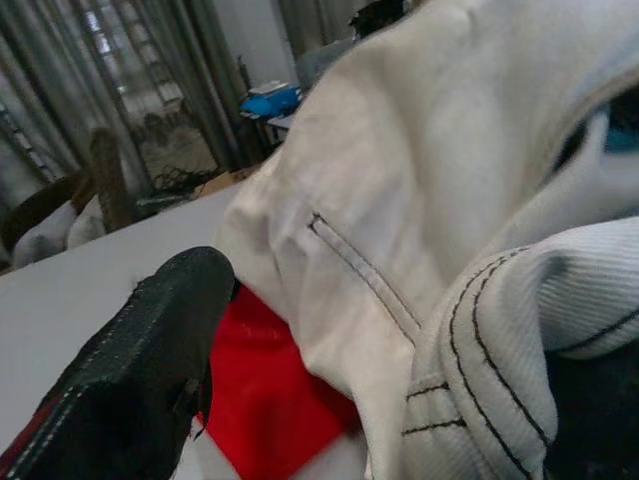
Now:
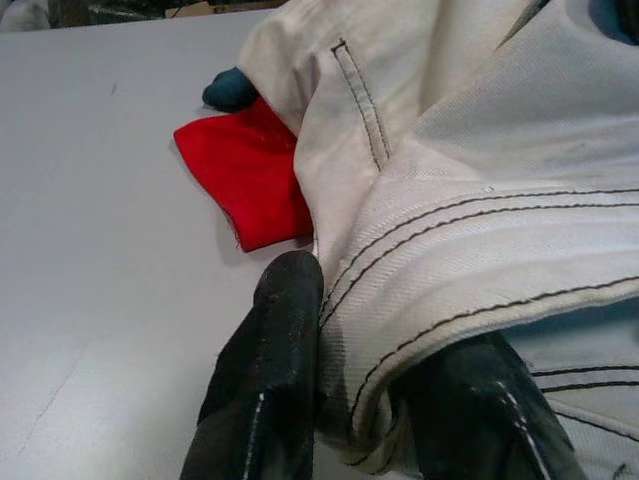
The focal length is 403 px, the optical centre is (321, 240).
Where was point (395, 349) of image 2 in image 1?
out of view
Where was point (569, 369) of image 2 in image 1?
out of view
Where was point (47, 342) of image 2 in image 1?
out of view
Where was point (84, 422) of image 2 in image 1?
out of view
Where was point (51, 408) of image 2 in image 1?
out of view
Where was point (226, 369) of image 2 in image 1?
on the gripper
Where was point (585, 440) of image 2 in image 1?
out of view
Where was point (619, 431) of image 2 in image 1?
out of view
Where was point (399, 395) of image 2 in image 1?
out of view
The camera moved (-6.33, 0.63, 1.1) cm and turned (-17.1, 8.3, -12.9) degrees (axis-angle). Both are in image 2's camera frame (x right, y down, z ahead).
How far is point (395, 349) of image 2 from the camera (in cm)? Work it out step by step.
Same point in image 1: out of view, so can't triangulate
Depth by eye ≈ 6.4 cm
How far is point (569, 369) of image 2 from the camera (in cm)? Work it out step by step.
Same point in image 1: out of view, so can't triangulate
Depth by eye ≈ 8.2 cm
